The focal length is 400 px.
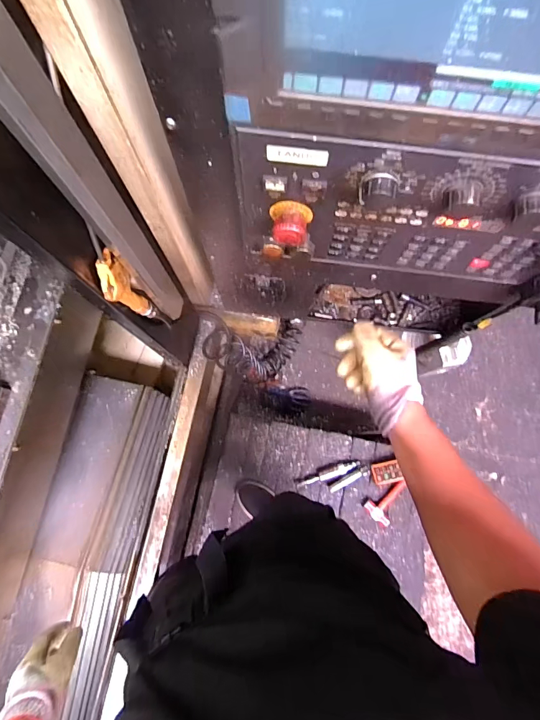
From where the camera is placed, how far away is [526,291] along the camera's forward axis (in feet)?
1.881

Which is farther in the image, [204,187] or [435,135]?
[204,187]

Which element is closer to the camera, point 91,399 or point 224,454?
point 91,399

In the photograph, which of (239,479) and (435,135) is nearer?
(435,135)

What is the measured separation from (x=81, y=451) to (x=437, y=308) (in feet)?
3.357

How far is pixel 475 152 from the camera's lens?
336 millimetres

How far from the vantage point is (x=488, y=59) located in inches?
10.26

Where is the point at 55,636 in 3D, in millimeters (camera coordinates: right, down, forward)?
(-329, 425, 615)

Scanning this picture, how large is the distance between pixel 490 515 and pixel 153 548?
74.2 cm

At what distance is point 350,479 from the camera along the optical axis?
4.701 ft

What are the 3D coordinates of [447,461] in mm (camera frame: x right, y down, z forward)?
(204, 116, 461)

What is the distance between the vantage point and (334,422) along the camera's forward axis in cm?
176.0

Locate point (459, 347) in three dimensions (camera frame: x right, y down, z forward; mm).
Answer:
(618, -40, 1307)

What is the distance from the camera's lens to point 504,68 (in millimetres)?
265

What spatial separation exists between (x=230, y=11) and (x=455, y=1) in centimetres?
13.2

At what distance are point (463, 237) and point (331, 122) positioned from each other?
24.1cm

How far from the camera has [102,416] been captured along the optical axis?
117.2 cm

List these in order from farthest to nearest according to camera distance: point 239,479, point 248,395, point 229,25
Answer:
point 248,395
point 239,479
point 229,25

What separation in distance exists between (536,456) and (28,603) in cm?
201.9

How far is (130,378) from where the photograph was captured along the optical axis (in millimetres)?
1454

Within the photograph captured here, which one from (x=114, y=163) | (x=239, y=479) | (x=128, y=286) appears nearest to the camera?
(x=114, y=163)

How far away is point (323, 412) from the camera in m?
1.770

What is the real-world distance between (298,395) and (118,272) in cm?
141.8
